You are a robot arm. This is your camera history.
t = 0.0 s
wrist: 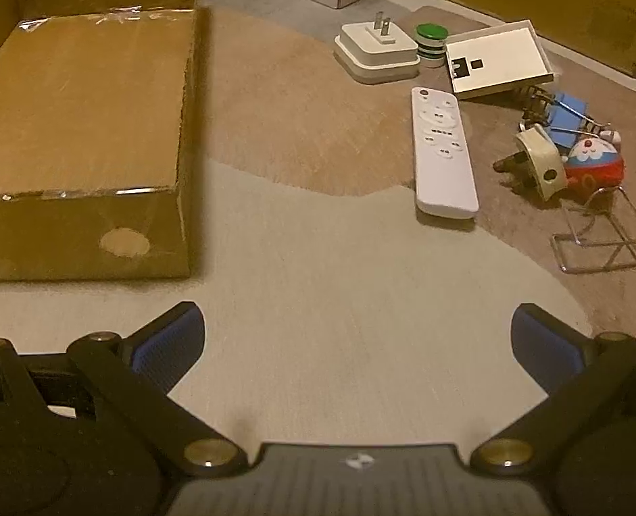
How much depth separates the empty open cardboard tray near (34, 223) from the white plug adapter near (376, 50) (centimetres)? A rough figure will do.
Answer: Close to 17 centimetres.
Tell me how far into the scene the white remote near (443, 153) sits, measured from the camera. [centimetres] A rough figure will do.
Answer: Approximately 32 centimetres.
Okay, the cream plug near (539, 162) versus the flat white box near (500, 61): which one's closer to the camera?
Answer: The cream plug is the nearer one.
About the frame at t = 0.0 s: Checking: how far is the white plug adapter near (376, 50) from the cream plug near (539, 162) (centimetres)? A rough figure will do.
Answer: 17 centimetres
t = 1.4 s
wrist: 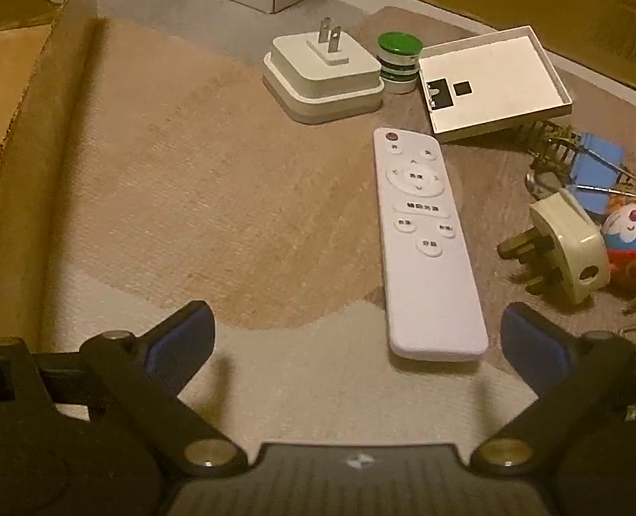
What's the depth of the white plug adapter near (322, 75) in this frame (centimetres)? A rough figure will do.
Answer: 27 centimetres.
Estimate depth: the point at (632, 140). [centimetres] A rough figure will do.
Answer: Close to 33 centimetres.
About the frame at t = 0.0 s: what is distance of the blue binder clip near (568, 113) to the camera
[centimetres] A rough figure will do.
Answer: Maybe 34 centimetres.
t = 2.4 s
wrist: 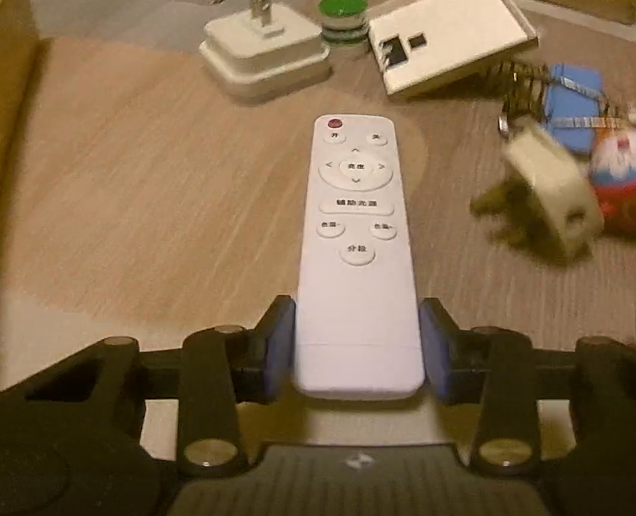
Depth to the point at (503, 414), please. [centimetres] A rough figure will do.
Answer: 7 centimetres, roughly.
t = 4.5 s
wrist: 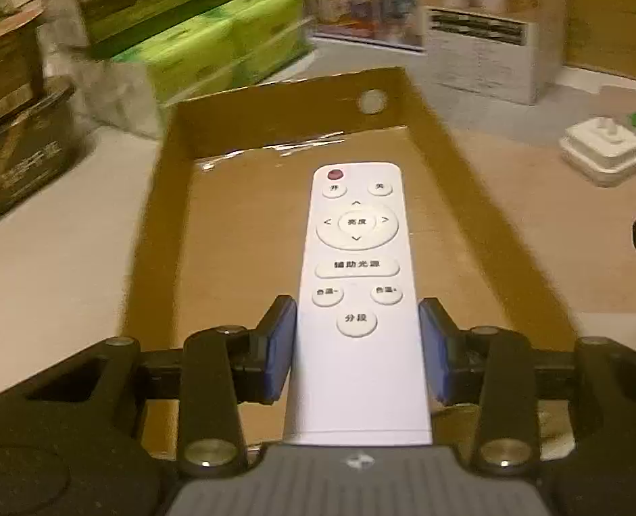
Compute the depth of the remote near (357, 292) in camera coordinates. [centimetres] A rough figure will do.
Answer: It's 14 centimetres away.
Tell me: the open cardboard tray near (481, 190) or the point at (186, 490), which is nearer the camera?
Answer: I'd say the point at (186, 490).
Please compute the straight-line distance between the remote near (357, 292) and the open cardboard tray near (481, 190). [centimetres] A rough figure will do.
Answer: About 19 centimetres, straight-line.
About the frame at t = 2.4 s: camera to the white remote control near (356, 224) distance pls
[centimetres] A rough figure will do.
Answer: Its depth is about 16 centimetres.
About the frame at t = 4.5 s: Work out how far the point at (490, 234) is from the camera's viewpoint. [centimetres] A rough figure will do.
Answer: It's roughly 29 centimetres from the lens.
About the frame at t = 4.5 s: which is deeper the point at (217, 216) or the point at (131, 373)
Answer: Looks like the point at (217, 216).
